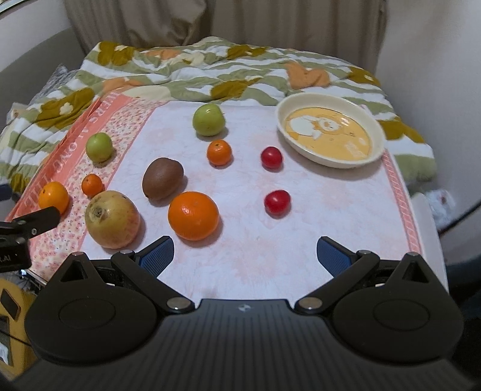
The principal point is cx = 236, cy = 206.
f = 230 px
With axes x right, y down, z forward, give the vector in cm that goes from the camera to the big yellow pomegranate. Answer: (-14.6, 4.2, 21.7)
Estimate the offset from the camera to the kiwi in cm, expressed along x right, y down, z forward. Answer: (-10.4, -0.8, 27.5)
